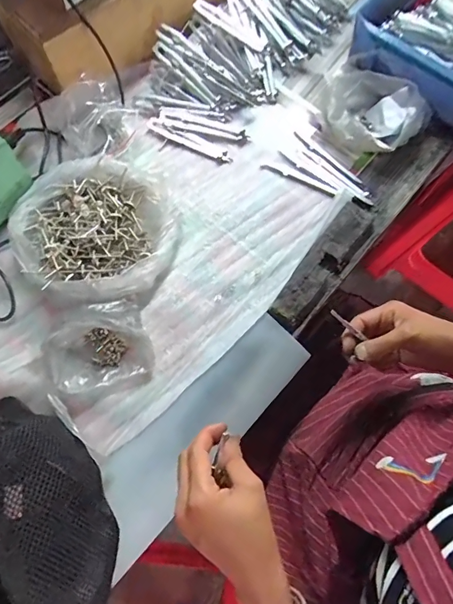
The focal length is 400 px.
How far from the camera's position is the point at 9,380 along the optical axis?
0.434 metres

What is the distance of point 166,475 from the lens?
41.7 cm

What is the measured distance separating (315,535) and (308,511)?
23 mm

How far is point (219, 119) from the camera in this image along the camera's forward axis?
0.547m

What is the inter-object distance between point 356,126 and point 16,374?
1.651 ft

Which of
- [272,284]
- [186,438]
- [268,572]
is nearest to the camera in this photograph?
[268,572]

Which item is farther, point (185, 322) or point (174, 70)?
point (174, 70)

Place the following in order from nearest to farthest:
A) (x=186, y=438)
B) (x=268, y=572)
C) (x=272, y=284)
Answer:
1. (x=268, y=572)
2. (x=186, y=438)
3. (x=272, y=284)

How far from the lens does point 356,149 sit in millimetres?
534

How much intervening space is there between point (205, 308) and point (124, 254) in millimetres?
121

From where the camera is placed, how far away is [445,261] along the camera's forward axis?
1272 mm

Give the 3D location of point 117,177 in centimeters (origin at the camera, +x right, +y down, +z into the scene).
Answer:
(-13.8, -15.7, 50.4)

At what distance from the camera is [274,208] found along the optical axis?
0.518m

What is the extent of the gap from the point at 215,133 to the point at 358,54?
217 millimetres

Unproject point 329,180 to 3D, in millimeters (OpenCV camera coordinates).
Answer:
(137, -160, 525)

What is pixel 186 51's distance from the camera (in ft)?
1.776

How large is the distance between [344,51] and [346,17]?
0.041m

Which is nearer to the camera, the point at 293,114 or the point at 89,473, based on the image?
the point at 89,473

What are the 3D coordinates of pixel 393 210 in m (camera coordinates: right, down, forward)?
(0.221, -0.120, 0.525)

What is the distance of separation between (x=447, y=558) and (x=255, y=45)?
0.600 metres

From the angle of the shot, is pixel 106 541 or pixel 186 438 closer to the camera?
pixel 106 541

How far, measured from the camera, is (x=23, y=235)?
1.517 ft

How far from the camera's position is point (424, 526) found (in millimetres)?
265
